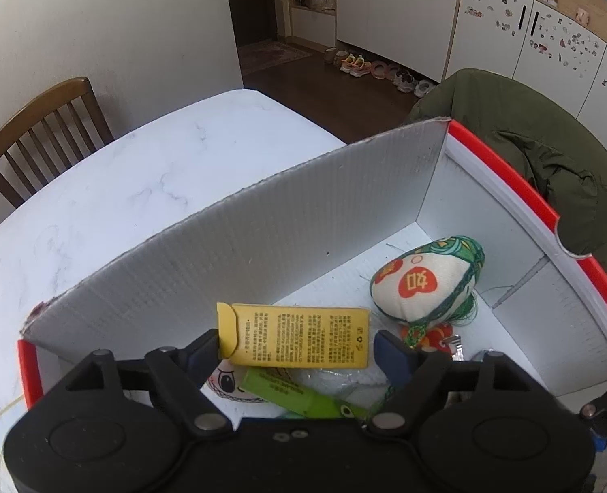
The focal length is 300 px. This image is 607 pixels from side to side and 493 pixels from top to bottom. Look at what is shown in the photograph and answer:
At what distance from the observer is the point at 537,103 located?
36.7cm

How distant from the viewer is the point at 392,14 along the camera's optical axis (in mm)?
1458

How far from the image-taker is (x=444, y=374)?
0.08 meters

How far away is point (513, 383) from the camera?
7.1 centimetres

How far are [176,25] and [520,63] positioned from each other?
60.86 inches

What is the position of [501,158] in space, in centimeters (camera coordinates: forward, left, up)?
(14.4, -11.5, 5.3)

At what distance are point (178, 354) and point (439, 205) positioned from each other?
202mm

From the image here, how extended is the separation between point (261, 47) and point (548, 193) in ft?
9.03

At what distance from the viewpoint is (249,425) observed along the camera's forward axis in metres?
0.06

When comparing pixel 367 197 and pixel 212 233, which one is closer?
pixel 212 233

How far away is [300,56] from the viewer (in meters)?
2.18

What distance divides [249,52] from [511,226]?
9.274 ft

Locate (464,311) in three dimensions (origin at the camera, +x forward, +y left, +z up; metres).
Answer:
(0.188, -0.114, -0.044)

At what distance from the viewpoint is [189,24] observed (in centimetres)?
78.1

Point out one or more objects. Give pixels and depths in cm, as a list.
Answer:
- green tube [291, 397]: 14.7 cm
- desk [145, 182]: 29.8 cm
- stuffed pouch [425, 284]: 15.3 cm
- white box [242, 267]: 16.5 cm
- yellow carton [297, 336]: 13.6 cm

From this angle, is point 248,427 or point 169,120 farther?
point 169,120

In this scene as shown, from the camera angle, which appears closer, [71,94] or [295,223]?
[295,223]

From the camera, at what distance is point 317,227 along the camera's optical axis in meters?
0.18
